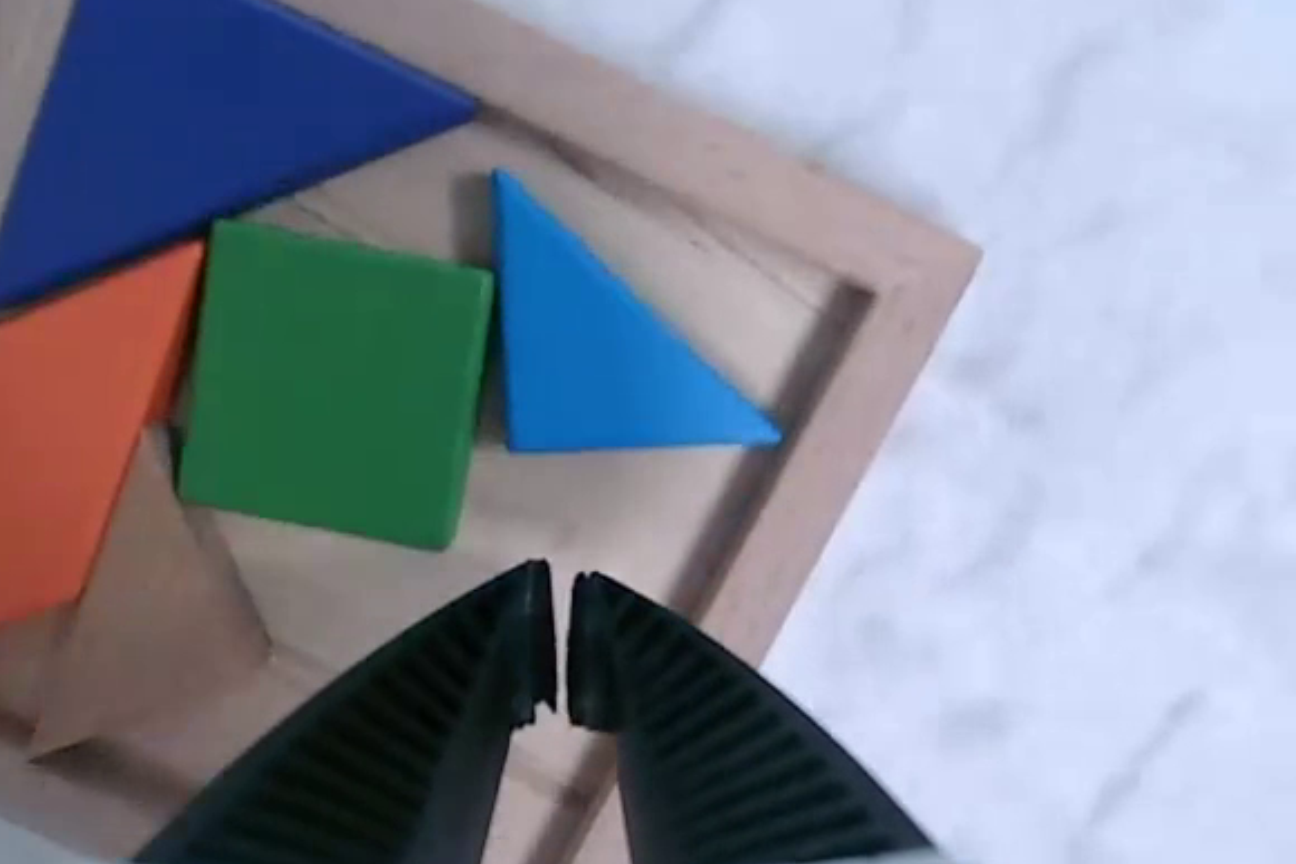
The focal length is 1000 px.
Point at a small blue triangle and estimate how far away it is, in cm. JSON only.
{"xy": [595, 349], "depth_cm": 12.1}
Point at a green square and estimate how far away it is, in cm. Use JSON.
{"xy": [336, 380], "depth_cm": 12.5}
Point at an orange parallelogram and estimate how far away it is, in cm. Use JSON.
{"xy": [23, 458], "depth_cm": 13.1}
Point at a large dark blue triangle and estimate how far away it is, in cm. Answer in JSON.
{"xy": [204, 103], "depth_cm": 11.9}
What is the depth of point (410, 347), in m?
0.12
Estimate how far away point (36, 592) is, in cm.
13.4
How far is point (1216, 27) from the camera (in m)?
0.12
